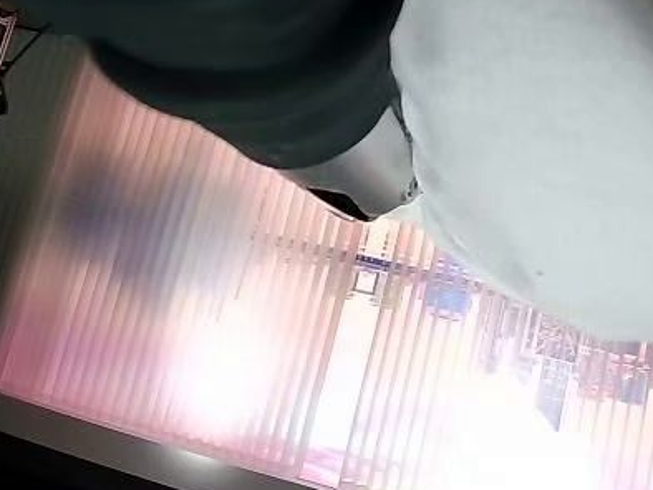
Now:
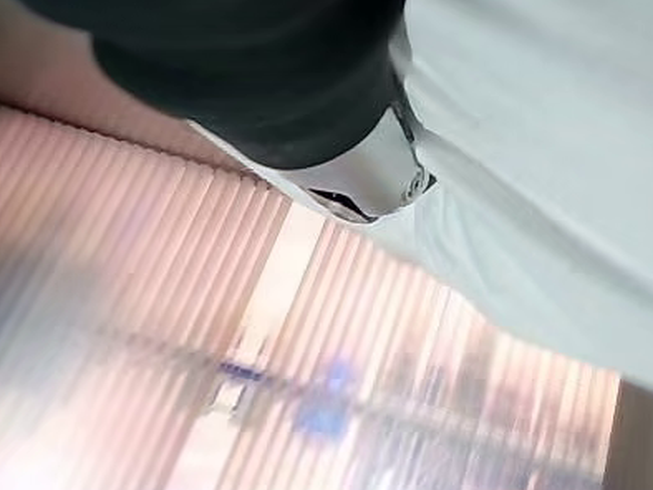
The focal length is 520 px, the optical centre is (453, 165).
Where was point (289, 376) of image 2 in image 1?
[413, 264]
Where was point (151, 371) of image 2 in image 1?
[300, 266]
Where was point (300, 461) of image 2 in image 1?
[434, 330]
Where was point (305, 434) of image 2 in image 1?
[435, 310]
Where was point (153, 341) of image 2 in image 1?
[296, 242]
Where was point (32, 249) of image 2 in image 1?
[181, 175]
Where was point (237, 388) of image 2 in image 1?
[372, 275]
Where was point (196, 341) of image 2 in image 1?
[331, 240]
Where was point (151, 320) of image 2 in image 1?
[291, 225]
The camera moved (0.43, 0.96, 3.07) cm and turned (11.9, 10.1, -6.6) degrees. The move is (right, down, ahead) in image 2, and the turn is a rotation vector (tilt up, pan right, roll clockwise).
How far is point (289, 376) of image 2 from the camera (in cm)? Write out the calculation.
In image 1: (413, 264)
Lens distortion: small
With the camera's turn undone = (413, 264) rotated by (-11.9, -10.1, 6.6) degrees = (294, 376)
Disparity in x = 294 - 289 = 5 px, too small to triangulate
Depth by eye ~ 158.1 cm
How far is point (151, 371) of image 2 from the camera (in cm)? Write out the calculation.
In image 1: (300, 266)
Lens distortion: small
With the camera's turn undone = (300, 266) rotated by (-11.9, -10.1, 6.6) degrees = (160, 370)
Disparity in x = 160 - 151 = 9 px, too small to triangulate
Depth by eye ~ 157.6 cm
